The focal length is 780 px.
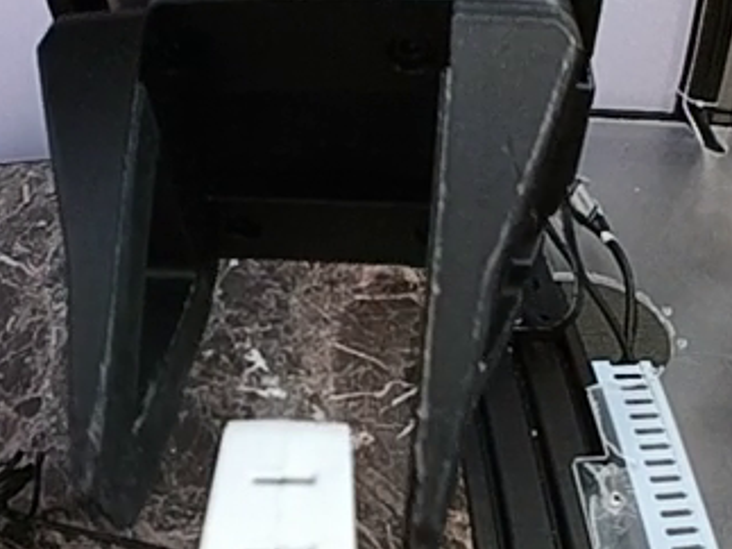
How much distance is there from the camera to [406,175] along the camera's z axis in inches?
5.99

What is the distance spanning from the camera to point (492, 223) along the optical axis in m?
0.104

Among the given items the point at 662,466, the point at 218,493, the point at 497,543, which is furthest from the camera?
the point at 662,466

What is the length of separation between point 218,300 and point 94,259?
0.387m

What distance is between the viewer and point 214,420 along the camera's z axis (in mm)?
410

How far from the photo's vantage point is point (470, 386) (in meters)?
0.099

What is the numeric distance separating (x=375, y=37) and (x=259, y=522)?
0.080 m

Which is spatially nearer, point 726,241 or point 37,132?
point 726,241

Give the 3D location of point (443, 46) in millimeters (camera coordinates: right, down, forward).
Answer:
(13, -37, 124)

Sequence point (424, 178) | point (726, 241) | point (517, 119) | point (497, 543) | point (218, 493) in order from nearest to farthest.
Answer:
point (218, 493), point (517, 119), point (424, 178), point (497, 543), point (726, 241)

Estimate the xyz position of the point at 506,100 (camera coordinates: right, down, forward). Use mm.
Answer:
(20, -25, 109)

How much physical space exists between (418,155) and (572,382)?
1.066 feet

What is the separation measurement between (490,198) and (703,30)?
66.7 cm

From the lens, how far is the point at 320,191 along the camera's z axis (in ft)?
0.511

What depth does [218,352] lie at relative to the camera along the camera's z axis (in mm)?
451

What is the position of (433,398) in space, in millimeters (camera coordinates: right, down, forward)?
(9, 15, 97)

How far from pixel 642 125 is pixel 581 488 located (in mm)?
435

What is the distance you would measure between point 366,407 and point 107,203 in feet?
1.070

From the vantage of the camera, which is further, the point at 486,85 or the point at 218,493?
the point at 486,85

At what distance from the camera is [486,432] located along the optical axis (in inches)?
16.18

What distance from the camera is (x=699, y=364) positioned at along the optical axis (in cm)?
45.3

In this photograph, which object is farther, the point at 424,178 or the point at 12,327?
the point at 12,327

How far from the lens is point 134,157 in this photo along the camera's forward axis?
111 millimetres
